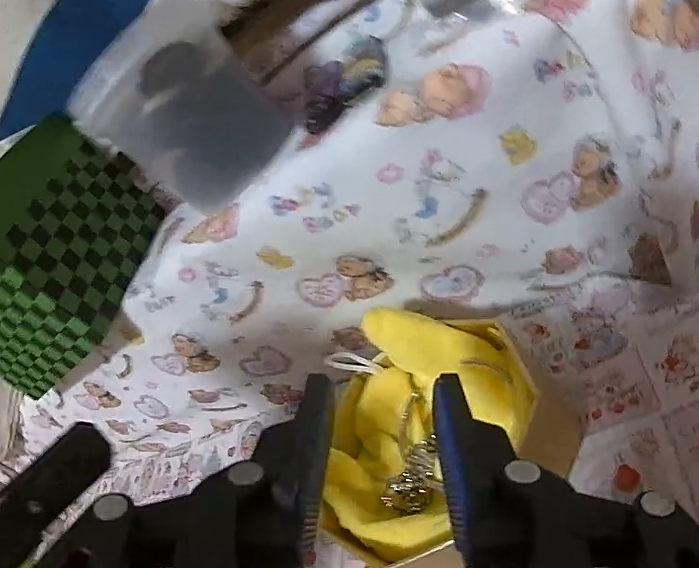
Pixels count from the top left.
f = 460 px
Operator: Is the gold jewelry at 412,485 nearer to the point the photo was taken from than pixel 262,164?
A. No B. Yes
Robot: B
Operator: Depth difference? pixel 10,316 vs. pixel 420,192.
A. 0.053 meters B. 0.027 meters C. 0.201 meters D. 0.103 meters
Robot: A
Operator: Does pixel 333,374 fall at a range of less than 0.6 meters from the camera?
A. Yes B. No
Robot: A
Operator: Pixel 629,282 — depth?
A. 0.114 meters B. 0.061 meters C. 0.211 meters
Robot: C
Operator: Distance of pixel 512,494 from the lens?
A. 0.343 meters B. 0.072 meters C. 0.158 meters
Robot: B
